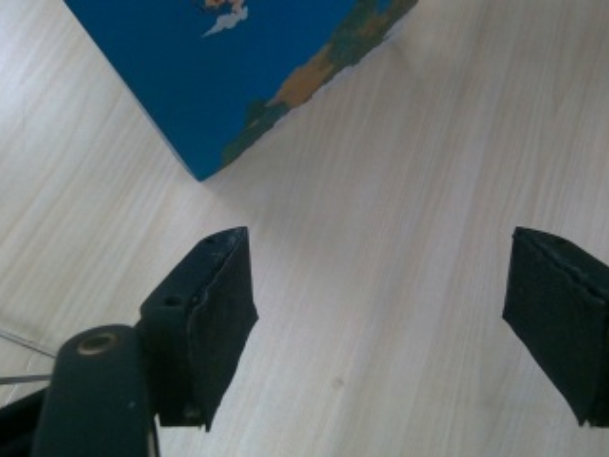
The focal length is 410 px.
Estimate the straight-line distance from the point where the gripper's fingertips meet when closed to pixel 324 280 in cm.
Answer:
13.6

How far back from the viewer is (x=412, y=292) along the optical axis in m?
0.24

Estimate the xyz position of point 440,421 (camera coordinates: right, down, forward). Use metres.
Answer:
(0.074, 0.105, 0.218)

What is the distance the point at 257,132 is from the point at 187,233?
7.6cm

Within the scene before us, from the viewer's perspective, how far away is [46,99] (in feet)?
0.97

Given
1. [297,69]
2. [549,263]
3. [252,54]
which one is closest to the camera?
[549,263]

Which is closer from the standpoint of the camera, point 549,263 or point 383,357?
point 549,263

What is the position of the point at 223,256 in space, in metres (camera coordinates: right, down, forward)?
(-0.017, 0.006, 0.089)

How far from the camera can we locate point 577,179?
0.26 meters

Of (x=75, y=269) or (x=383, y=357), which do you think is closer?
(x=383, y=357)

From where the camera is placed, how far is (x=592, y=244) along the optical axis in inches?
9.56

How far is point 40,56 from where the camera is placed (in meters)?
0.31

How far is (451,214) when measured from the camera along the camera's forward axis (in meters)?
0.25

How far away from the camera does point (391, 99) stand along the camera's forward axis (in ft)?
0.93

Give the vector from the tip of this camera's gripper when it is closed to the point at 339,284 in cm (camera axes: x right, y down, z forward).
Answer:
(0.2, 2.6, 13.3)

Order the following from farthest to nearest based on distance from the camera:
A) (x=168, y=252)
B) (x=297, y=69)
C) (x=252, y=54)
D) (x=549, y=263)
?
(x=168, y=252)
(x=297, y=69)
(x=252, y=54)
(x=549, y=263)

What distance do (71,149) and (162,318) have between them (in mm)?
260

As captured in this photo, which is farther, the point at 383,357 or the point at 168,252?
the point at 168,252

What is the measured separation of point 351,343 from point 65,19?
309 mm

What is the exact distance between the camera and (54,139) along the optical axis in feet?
0.94

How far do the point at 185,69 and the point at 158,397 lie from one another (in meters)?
0.14

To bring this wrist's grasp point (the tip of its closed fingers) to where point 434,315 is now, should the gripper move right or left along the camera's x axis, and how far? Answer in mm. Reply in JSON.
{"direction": "right", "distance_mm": 57}

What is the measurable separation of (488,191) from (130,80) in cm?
21.0

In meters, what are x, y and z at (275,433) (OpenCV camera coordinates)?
(-0.015, 0.110, 0.223)

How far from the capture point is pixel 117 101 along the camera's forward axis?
0.29 meters

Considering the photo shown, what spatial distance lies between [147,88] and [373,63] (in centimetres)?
17.6

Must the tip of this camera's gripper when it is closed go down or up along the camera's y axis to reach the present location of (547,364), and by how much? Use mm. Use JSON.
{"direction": "down", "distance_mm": 21}
